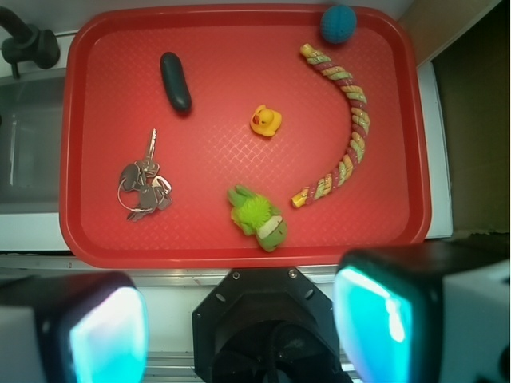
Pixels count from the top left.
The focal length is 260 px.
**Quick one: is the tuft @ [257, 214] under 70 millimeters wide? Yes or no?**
Yes

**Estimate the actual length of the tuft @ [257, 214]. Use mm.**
73 millimeters

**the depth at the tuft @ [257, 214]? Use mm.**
253 millimeters

